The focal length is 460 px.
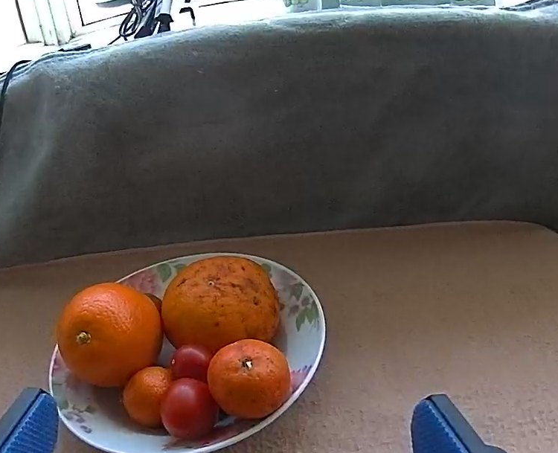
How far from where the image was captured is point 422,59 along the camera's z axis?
0.31 metres

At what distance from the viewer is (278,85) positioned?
1.065 feet

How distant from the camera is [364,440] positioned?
0.751 feet

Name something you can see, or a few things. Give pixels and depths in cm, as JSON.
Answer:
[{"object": "peach blanket", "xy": [452, 320], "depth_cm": 29.7}, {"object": "grey towel", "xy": [229, 127], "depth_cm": 34.1}, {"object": "flowered white bowl", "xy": [307, 313], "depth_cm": 28.7}]

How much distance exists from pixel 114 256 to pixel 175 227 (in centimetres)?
6.6

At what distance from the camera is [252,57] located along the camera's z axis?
12.39 inches

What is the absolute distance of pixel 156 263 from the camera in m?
0.39

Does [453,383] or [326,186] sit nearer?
[453,383]

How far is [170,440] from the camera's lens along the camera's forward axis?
8.66 inches

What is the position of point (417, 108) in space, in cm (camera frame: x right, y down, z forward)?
(10.5, -8.9, 32.8)

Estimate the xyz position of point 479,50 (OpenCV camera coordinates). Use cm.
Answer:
(15.0, -13.2, 30.0)

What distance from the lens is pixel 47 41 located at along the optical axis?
100.2 cm

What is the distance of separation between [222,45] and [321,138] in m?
0.10

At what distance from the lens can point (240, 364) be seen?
214 mm

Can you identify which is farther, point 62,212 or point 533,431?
point 62,212

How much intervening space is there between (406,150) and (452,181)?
0.165 feet

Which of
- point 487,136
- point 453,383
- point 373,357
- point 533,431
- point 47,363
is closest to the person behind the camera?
point 533,431

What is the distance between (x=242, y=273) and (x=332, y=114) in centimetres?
14.0
